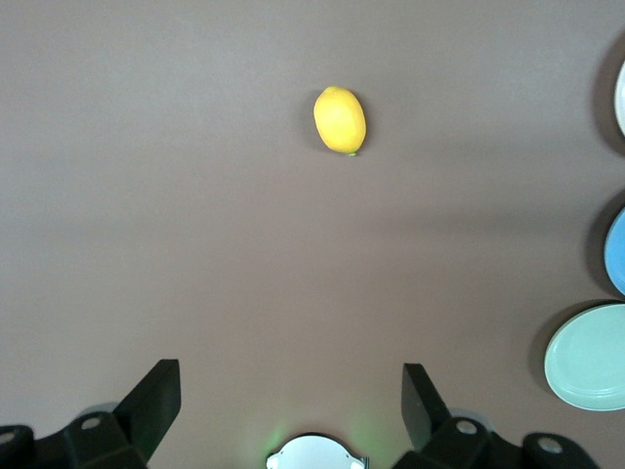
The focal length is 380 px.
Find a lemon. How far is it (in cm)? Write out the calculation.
Pixel: (340, 120)
Edges: (332, 86), (347, 153)
Size in pixels = √((347 - 332)² + (153 - 86)²) = 69 px
Actual size ≈ 8.6 cm
Depth = focal length × actual size / size in pixels = 380 × 8.6 / 69 = 47.4 cm
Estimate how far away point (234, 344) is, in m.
0.659
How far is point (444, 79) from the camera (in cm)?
49.8
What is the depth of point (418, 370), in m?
0.139
